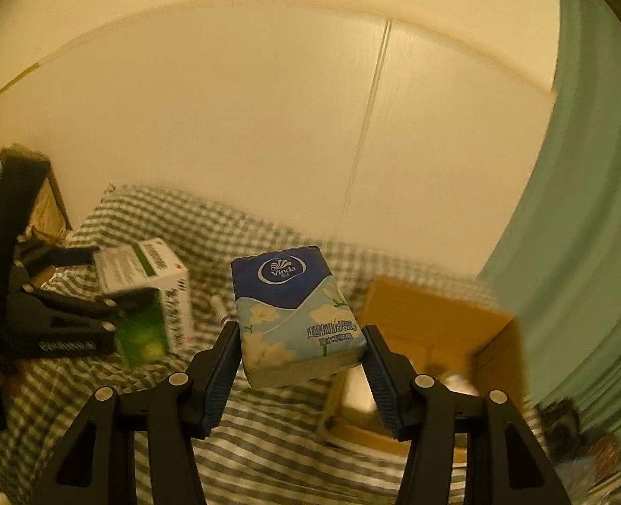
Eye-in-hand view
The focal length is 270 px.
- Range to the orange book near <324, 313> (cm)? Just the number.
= not found
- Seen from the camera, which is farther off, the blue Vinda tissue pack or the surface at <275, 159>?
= surface at <275, 159>
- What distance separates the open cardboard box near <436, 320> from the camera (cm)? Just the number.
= 30.4
